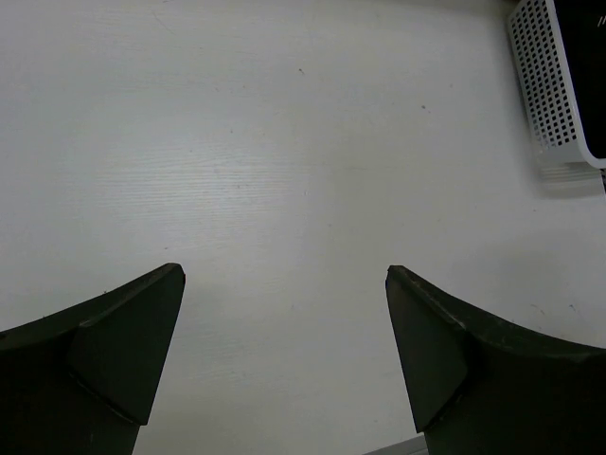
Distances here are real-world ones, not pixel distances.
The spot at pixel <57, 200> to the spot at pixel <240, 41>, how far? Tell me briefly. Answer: ~30.7 centimeters
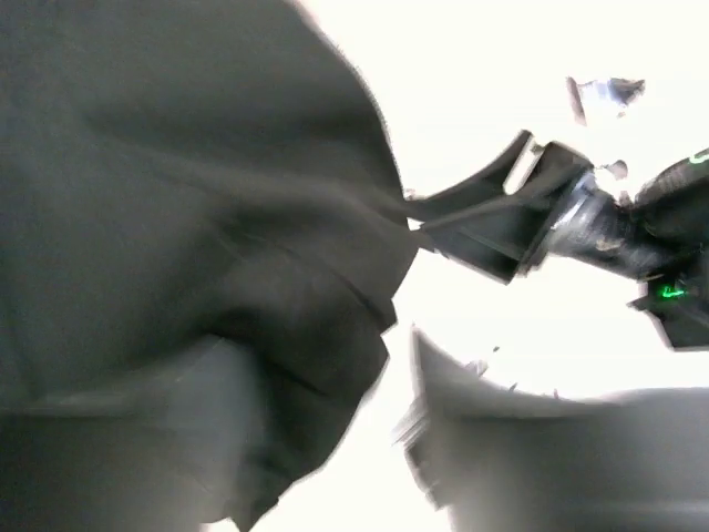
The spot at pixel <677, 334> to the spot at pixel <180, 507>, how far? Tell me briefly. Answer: ~40.7 centimeters
